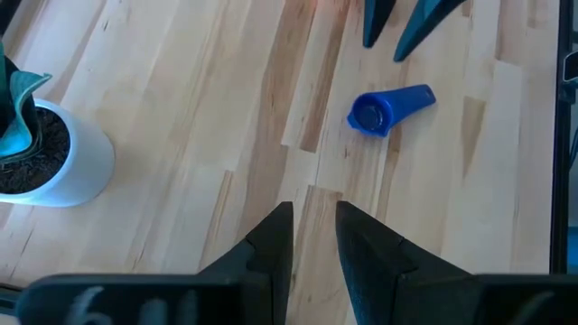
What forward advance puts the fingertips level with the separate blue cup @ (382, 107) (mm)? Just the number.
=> 269
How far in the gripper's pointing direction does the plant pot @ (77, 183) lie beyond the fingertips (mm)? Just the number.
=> 163
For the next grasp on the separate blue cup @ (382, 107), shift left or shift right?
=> right
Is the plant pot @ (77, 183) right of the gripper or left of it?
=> left
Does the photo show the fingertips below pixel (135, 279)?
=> no
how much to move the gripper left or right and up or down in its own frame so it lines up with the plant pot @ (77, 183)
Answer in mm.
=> left 220, then down 59
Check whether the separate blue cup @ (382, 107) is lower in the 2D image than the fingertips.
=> no
